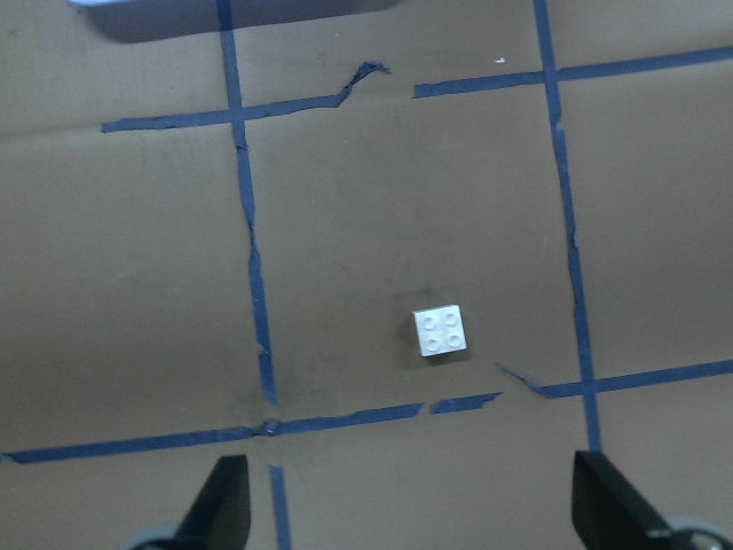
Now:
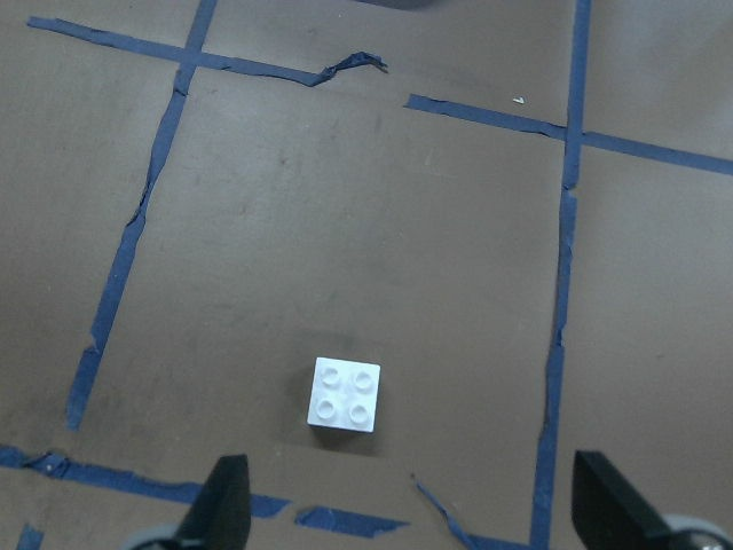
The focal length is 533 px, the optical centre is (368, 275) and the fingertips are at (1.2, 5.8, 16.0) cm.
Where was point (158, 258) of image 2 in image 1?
[280, 278]
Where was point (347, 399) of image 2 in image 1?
[443, 333]
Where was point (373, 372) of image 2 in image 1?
[455, 311]
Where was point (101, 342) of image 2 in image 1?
[267, 346]
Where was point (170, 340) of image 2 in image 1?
[310, 330]
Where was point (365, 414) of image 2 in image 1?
[458, 339]
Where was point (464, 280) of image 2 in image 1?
[496, 222]
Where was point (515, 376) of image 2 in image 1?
[548, 278]
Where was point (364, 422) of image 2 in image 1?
[459, 344]
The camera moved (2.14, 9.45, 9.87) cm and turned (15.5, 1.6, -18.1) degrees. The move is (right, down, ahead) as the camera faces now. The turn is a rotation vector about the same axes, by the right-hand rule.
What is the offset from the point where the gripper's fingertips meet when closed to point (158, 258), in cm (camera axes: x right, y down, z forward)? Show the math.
Match in image 1: (280, 278)
Lens distortion: small
Corrected for the turn = (280, 278) rotated by (-15.5, -1.6, 18.1) degrees = (242, 392)
Shift in y = 392 − 258 = 134 px
Pixels from centre = 392 − 275 = 117 px
Depth = (focal length × move down − pixels from centre × move ahead) ÷ shift = (533 × 9.45 − 117 × 9.87) ÷ 134 = (5036.85 − 1154.79) ÷ 134 = 3882.06 ÷ 134 = 29.0 cm
Right of the camera = (x − centre x) × depth ÷ focal length = (158 − 368) × 29.0 ÷ 533 = -11.4 cm
Down from the camera = (y − centre y) × depth ÷ focal length = (258 − 275) × 29.0 ÷ 533 = -0.9 cm
From the fingertips = (right, down, depth) − fingertips = (-11.4, -0.9, 29.0) − (1.2, 5.8, 16.0) = (-12.6, -6.7, 13.0) cm
Between the fingers? no
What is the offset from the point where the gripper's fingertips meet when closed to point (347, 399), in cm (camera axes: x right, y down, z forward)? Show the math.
Match in image 1: (443, 333)
Lens distortion: small
Corrected for the turn = (443, 333) rotated by (-15.5, -1.6, 18.1) degrees = (386, 505)
Shift in y = 505 − 399 = 106 px
Pixels from centre = 505 − 275 = 230 px
Depth = (focal length × move down − pixels from centre × move ahead) ÷ shift = (533 × 9.45 − 230 × 9.87) ÷ 106 = (5036.85 − 2270.1) ÷ 106 = 2766.75 ÷ 106 = 26.1 cm
Right of the camera = (x − centre x) × depth ÷ focal length = (347 − 368) × 26.1 ÷ 533 = -1.0 cm
Down from the camera = (y − centre y) × depth ÷ focal length = (399 − 275) × 26.1 ÷ 533 = 6.1 cm
From the fingertips = (right, down, depth) − fingertips = (-1.0, 6.1, 26.1) − (1.2, 5.8, 16.0) = (-2.2, 0.3, 10.1) cm
Between the fingers? no
